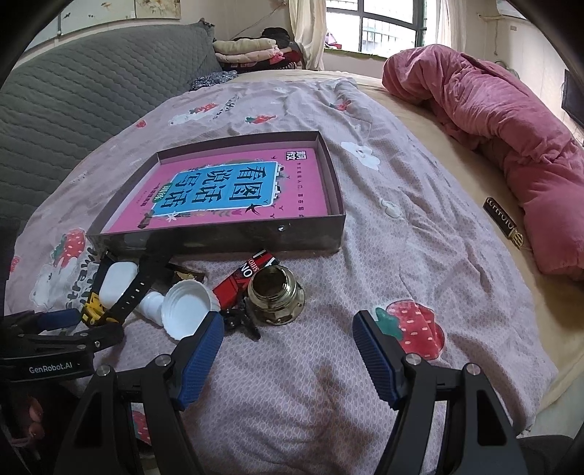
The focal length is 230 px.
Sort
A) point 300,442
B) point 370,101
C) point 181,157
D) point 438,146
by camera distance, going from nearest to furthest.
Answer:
1. point 300,442
2. point 181,157
3. point 438,146
4. point 370,101

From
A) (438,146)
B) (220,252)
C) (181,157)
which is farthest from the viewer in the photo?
(438,146)

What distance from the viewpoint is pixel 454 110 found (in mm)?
417

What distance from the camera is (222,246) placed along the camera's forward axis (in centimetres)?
20.5

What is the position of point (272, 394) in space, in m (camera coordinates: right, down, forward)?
(-0.012, 0.093, 0.129)

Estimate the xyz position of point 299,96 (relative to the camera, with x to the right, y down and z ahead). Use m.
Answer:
(0.029, -0.477, 0.548)

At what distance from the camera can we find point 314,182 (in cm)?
26.8

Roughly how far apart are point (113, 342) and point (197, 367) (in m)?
0.129

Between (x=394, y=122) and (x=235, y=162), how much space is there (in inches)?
17.37

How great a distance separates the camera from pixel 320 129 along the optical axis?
1.292 feet

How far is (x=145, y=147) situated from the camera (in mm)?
424

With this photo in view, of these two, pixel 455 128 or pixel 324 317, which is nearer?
pixel 324 317

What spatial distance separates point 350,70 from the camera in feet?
6.348

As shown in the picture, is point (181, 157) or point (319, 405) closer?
point (319, 405)

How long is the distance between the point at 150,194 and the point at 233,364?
0.922 feet

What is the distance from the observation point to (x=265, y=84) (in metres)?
0.696

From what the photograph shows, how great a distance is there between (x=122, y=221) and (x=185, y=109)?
59.7cm

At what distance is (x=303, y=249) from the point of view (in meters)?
0.209

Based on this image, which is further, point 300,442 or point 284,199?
point 284,199

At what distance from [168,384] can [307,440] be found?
103 mm

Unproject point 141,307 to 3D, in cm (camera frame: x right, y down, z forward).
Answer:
(-13.4, 4.7, 16.6)

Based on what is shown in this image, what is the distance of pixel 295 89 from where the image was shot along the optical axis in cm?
60.4

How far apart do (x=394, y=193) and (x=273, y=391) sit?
10.40 inches
